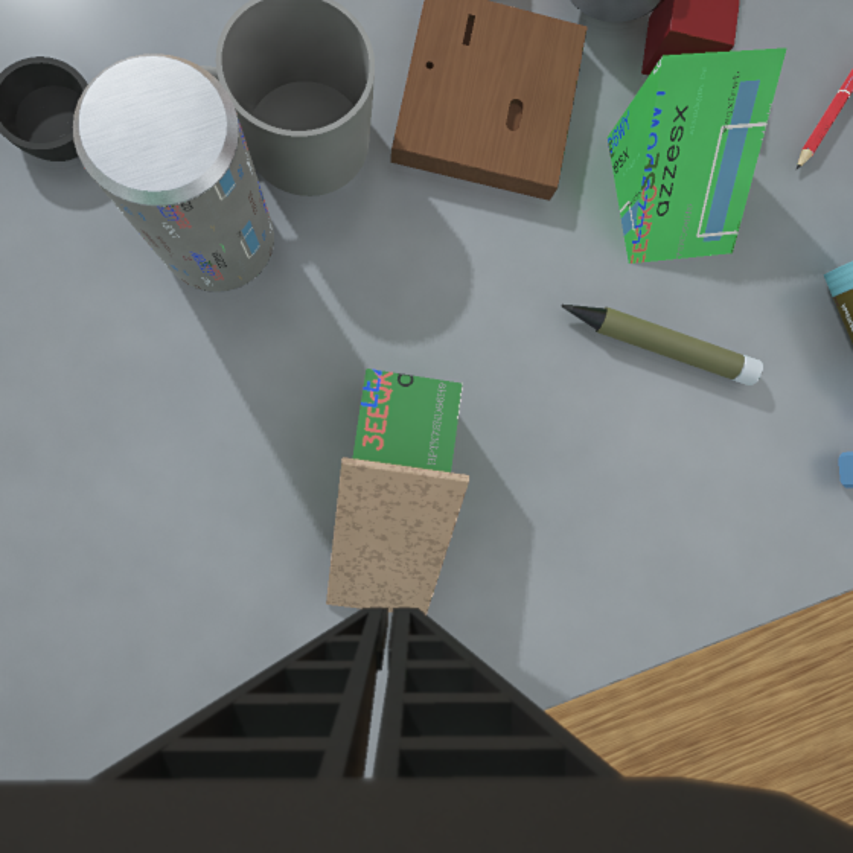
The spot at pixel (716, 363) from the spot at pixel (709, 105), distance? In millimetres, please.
144

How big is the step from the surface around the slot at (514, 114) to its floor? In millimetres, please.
5

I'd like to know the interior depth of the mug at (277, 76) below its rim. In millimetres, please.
67

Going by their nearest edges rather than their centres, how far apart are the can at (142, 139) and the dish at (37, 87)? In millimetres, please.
55

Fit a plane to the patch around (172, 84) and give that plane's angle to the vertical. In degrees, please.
90

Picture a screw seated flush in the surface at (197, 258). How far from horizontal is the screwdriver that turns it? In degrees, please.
0

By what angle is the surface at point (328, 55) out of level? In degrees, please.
88

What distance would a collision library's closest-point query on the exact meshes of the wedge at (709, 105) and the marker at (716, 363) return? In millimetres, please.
36

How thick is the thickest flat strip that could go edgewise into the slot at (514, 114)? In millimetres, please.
9

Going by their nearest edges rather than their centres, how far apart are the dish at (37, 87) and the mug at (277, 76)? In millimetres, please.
41

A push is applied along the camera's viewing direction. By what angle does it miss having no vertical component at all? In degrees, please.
82

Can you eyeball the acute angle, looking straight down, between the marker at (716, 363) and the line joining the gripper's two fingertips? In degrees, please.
18

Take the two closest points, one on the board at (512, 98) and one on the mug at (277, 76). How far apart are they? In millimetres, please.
14

